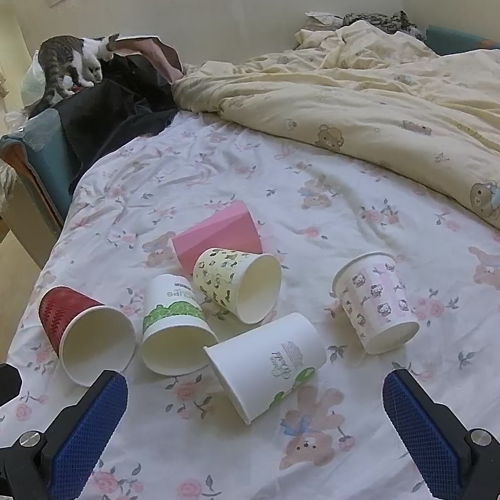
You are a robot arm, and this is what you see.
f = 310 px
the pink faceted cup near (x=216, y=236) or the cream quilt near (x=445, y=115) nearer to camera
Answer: The pink faceted cup, by the look of it.
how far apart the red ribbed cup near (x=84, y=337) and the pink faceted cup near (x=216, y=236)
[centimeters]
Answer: I get 18.2 centimeters.
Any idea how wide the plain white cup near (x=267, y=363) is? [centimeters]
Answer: My estimate is 5.5 centimeters.
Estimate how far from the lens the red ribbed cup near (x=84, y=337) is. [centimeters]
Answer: Roughly 28.7 centimeters.
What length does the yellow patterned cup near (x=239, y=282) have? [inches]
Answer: Best guess, 3.6 inches.
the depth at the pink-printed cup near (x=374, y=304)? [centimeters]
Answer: Approximately 24.3 centimeters.
